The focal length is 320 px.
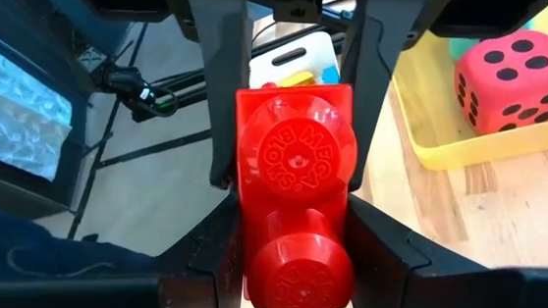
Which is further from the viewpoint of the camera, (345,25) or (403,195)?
(345,25)

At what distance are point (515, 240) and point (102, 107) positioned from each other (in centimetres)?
288.4

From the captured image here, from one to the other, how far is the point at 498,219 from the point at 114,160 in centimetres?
225.4

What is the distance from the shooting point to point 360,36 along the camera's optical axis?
3.89 inches

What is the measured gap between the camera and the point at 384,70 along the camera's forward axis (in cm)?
9.7

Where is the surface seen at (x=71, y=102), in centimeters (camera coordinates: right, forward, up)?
(-160.7, 248.2, 40.9)

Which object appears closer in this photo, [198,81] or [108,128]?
[198,81]

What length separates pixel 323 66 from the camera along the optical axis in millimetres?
495

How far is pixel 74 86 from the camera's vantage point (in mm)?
2617

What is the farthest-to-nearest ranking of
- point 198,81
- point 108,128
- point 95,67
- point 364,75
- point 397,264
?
point 108,128
point 198,81
point 95,67
point 364,75
point 397,264

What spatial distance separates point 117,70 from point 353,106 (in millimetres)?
619

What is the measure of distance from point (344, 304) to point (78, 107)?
116.28 inches

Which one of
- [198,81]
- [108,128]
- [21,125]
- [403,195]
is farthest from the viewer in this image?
[108,128]

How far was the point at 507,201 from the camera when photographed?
13.00 inches

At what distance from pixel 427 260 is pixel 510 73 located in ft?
1.082

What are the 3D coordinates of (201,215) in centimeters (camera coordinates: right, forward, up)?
(-35.8, 158.1, -30.4)

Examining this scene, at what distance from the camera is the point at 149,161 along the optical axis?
198.2cm

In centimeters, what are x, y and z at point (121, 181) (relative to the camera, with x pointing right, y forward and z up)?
(-96.8, 200.0, -17.7)

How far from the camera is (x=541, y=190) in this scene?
0.323 meters

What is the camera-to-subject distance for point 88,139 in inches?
96.06

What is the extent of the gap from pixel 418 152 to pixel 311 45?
23.9cm

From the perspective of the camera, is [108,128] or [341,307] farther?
[108,128]

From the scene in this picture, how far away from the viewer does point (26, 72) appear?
7.186ft
